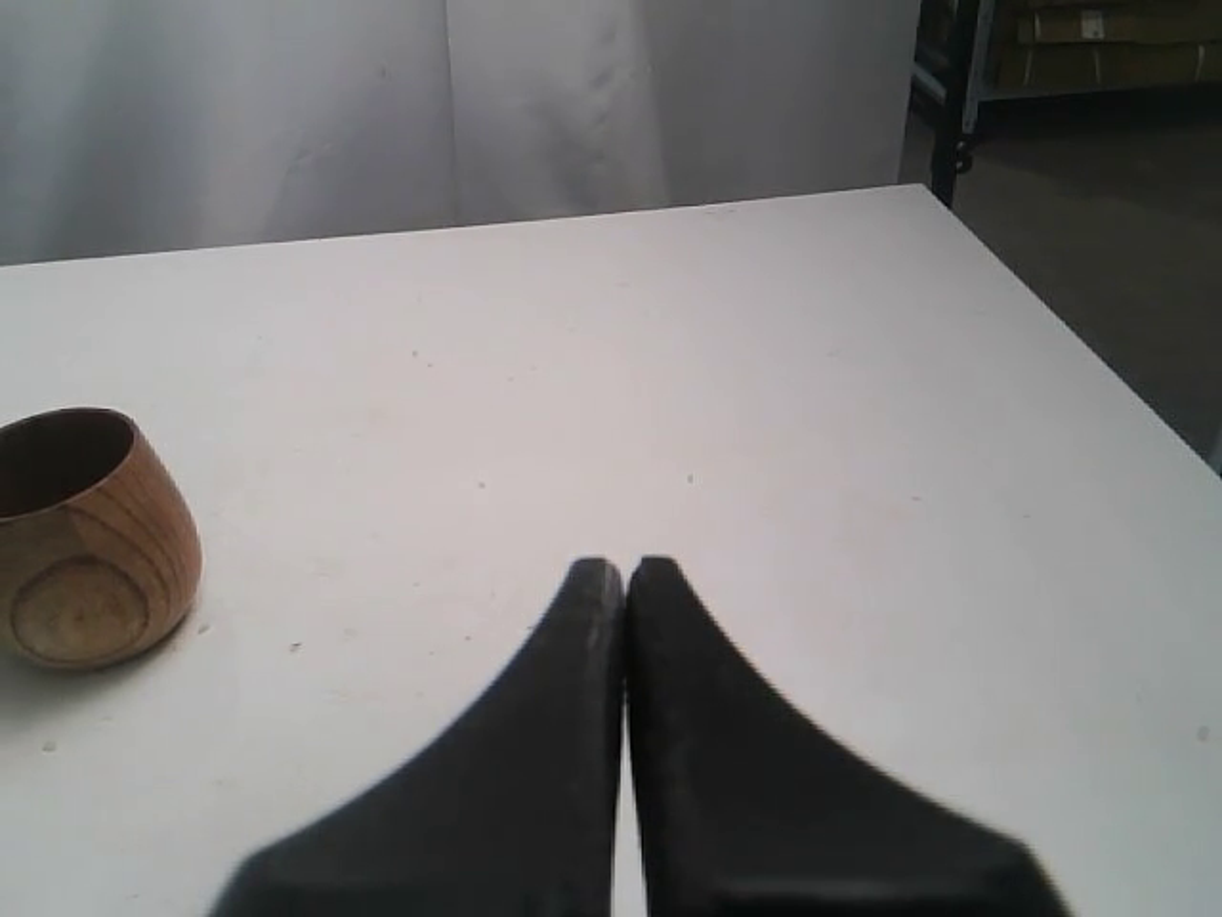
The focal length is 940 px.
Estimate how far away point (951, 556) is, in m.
0.376
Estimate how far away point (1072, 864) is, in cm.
27.0
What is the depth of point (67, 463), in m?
0.355
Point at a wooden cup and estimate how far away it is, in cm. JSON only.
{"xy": [100, 539], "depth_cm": 31.9}
